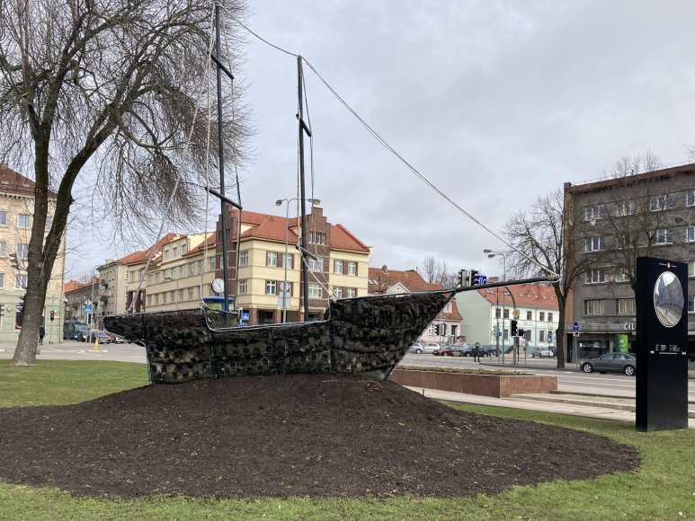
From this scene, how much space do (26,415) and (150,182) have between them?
14.4 metres

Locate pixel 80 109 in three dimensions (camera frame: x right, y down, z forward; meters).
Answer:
(-8.39, -4.76, 21.46)

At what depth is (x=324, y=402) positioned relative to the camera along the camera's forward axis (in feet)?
29.6

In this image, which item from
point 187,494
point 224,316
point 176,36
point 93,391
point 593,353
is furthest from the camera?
point 593,353

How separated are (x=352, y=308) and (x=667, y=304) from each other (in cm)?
599

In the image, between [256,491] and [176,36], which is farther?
[176,36]

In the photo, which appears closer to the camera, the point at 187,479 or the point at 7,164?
the point at 187,479

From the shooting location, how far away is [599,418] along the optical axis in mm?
14617

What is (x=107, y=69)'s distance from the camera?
21.1 metres

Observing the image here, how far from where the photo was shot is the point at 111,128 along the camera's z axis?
21.7 m

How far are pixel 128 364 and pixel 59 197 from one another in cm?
970

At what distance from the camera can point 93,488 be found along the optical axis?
20.2ft

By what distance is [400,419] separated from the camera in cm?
875

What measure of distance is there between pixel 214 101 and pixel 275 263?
164ft

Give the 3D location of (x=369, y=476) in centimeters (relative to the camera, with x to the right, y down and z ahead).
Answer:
(22, 213, 675)

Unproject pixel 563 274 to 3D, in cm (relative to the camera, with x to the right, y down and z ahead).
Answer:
(1371, 89, 4363)

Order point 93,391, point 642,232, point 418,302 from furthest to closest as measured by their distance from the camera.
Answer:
point 642,232
point 93,391
point 418,302

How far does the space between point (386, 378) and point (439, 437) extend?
2135mm

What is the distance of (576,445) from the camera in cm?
916

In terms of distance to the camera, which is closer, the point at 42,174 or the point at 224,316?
the point at 224,316

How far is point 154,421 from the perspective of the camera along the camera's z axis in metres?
8.60

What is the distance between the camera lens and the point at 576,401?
18091 mm

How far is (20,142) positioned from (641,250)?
3367cm
